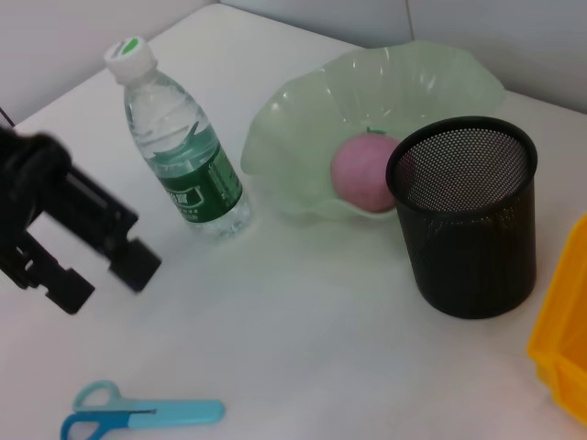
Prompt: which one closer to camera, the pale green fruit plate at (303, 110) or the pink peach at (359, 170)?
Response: The pink peach.

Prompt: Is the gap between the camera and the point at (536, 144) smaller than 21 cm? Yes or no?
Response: No.

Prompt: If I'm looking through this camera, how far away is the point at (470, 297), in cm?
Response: 34.8 cm.

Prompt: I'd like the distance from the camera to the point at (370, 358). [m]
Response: 0.367 m.

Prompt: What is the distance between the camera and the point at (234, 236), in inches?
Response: 19.2 in.

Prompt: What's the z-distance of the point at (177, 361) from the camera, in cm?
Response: 41.5 cm.

